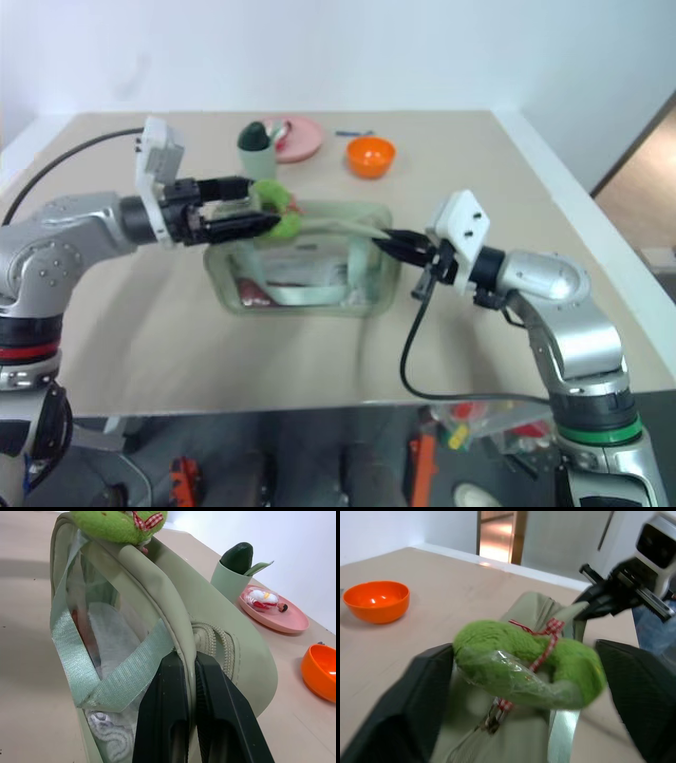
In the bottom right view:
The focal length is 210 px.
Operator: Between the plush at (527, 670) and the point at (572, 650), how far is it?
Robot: 3.0 centimetres
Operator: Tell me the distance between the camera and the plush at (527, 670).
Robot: 9.8 centimetres
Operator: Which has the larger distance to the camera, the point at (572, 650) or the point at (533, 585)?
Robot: the point at (533, 585)
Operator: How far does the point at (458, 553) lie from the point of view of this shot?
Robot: 78.8 centimetres
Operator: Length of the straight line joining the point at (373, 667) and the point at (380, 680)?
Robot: 3.0 centimetres
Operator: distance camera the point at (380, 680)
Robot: 29.3 centimetres
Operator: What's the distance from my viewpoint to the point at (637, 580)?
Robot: 22.2 centimetres
